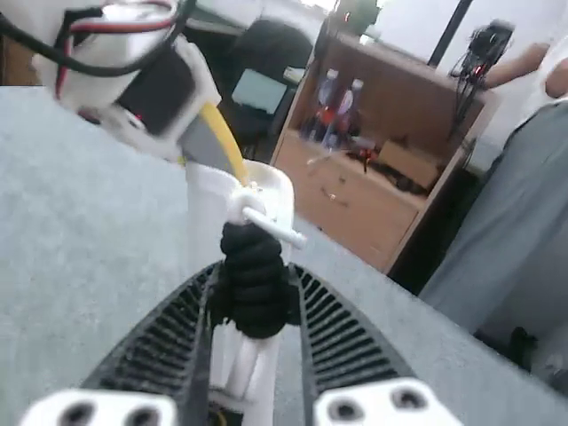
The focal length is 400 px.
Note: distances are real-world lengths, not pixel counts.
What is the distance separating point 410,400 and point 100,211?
0.435m

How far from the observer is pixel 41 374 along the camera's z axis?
0.922 feet

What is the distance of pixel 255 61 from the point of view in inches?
72.33

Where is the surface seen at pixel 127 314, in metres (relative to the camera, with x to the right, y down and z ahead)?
(-0.130, 0.092, 0.347)

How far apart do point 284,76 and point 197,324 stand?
5.829 ft

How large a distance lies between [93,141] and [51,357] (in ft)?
1.173

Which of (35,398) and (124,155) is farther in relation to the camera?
(124,155)

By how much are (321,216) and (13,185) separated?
3.458ft

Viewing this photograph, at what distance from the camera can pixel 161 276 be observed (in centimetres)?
39.8

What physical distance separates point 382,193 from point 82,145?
0.919 m

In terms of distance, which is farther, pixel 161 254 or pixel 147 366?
pixel 161 254

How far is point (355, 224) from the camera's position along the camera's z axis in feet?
4.363

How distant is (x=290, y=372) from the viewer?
0.354 m

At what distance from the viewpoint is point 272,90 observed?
70.99 inches

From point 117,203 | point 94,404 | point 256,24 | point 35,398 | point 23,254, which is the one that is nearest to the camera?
point 94,404

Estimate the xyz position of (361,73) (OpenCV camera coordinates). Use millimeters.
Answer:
(278, -450, 1344)

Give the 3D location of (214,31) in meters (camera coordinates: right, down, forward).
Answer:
(-0.291, -0.806, 1.842)

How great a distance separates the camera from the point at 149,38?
17.4cm

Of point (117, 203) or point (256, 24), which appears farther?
point (256, 24)

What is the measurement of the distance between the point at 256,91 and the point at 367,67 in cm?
65.8

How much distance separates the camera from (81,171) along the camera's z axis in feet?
1.645

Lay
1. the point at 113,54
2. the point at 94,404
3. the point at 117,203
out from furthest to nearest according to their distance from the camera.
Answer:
the point at 117,203 → the point at 113,54 → the point at 94,404

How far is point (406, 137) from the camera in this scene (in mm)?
1352
